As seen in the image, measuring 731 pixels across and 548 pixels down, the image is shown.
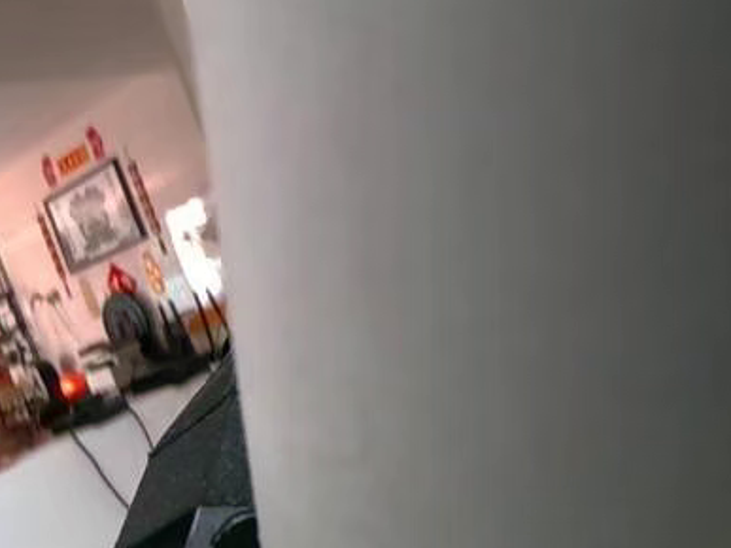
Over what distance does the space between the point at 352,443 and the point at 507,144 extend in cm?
2.7

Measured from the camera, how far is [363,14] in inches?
1.91

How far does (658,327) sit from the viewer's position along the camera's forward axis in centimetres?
4.9

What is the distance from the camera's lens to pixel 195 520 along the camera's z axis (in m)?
0.077

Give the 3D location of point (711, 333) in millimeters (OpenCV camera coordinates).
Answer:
(22, 4, 48)

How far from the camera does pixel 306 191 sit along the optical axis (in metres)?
0.054

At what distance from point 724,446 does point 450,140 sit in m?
0.028

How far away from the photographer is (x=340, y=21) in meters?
0.049

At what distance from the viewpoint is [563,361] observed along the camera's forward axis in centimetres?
5.1

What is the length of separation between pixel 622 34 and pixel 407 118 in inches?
0.56

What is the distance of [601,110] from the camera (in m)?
0.046

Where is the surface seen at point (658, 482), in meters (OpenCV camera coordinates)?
(0.021, 0.015, 0.055)

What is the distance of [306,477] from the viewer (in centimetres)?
6.5

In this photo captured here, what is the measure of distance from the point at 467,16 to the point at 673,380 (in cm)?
2.7

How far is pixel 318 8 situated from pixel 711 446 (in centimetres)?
4.0

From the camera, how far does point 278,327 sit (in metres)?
0.061

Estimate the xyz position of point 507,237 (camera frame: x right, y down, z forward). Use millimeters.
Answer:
(9, -2, 49)
